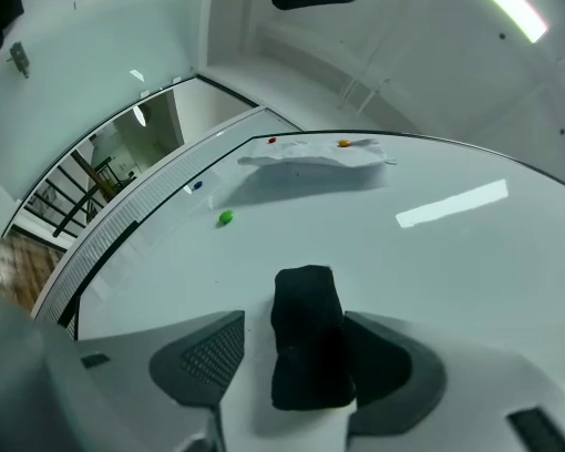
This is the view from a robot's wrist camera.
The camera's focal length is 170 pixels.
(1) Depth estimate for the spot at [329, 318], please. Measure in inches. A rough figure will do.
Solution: 4 inches
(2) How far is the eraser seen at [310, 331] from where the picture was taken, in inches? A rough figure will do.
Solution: 4 inches
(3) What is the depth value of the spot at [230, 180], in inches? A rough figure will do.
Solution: 14 inches
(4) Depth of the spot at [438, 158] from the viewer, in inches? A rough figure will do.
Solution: 8 inches
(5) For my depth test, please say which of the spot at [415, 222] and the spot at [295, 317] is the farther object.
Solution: the spot at [415, 222]
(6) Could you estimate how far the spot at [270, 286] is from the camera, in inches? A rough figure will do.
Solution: 6 inches
